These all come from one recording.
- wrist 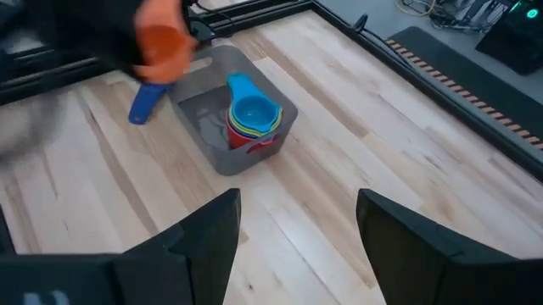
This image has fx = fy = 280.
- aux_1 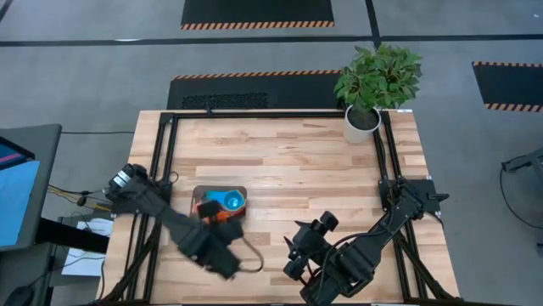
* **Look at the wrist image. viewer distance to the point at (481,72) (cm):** 215.1
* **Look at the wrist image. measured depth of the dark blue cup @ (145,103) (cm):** 45.7
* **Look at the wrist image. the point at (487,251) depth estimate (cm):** 6.0
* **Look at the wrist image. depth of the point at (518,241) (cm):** 42.3
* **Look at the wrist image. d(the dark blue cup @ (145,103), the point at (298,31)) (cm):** 40.6
